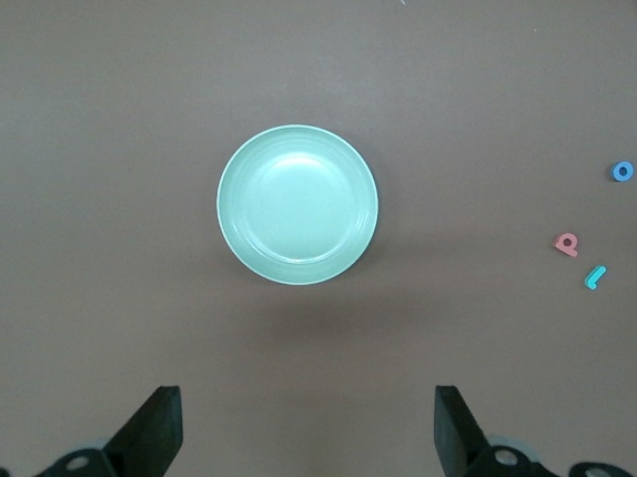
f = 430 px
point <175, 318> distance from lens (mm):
586
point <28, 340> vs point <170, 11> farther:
point <28, 340>
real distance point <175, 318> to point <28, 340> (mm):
207
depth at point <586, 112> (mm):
517
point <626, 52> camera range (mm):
502
